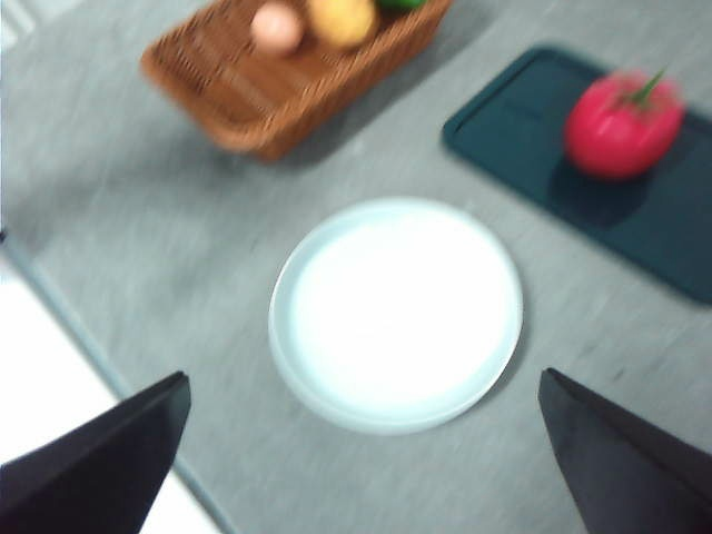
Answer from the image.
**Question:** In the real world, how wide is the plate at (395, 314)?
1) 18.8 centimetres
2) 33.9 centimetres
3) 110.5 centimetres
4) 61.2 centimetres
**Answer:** 1

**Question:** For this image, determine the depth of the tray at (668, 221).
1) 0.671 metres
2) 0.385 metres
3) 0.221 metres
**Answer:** 2

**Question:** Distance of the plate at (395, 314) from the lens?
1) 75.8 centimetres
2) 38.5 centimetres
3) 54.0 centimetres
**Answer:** 2

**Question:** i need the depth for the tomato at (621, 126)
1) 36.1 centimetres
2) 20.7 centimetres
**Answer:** 1

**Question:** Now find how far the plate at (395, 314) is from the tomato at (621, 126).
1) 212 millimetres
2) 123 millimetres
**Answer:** 1

